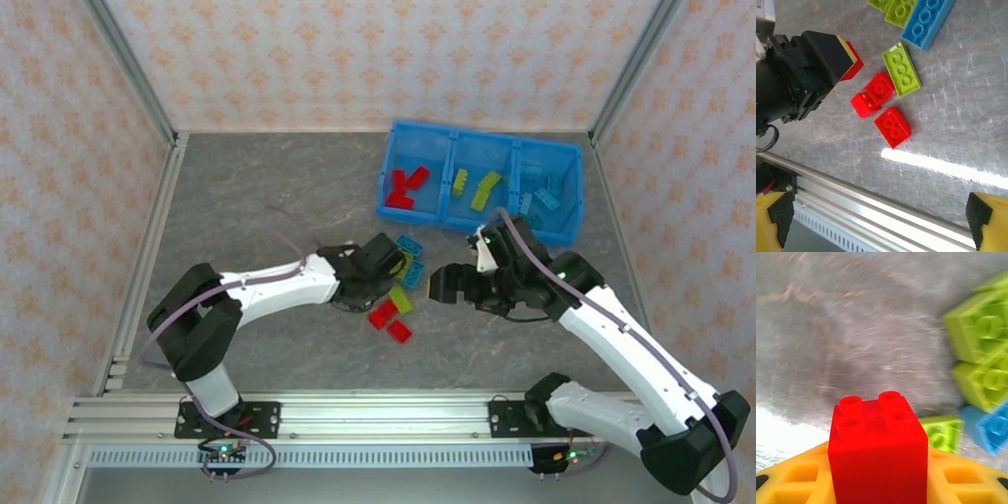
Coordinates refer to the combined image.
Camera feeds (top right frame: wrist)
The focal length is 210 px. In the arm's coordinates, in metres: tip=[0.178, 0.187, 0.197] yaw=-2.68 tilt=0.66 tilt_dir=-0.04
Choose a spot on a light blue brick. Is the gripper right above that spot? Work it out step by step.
Light blue brick: at (927, 21)
Going straight down, the gripper lands at: (965, 134)
Offset right in the picture ≈ -0.042 m
Offset up in the picture ≈ 0.128 m
Picture right, in the arm's axes = (cos(yaw), sin(yaw)) = (cos(-2.68), sin(-2.68)) = (-0.895, -0.445)
Picture up, in the arm's axes = (-sin(yaw), cos(yaw)) = (0.445, -0.895)
Move = offset right × picture right + offset up × picture up = -0.042 × (-0.895, -0.445) + 0.128 × (0.445, -0.895) = (0.095, -0.096) m
Target = tip + move = (0.178, 0.187) + (0.095, -0.096) = (0.273, 0.091) m
Length of the move = √(0.095² + (-0.096)²) = 0.135 m
Lined up (within 0.02 m)? 0.135 ≥ 0.02, so no
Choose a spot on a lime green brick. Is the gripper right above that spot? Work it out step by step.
Lime green brick: at (901, 69)
Going straight down, the gripper lands at: (965, 134)
Offset right in the picture ≈ -0.082 m
Offset up in the picture ≈ 0.079 m
Picture right, in the arm's axes = (cos(yaw), sin(yaw)) = (cos(-2.68), sin(-2.68)) = (-0.895, -0.445)
Picture up, in the arm's axes = (-sin(yaw), cos(yaw)) = (0.445, -0.895)
Move = offset right × picture right + offset up × picture up = -0.082 × (-0.895, -0.445) + 0.079 × (0.445, -0.895) = (0.109, -0.034) m
Target = tip + move = (0.178, 0.187) + (0.109, -0.034) = (0.287, 0.153) m
Length of the move = √(0.109² + (-0.034)²) = 0.114 m
Lined up (within 0.02 m)? 0.114 ≥ 0.02, so no
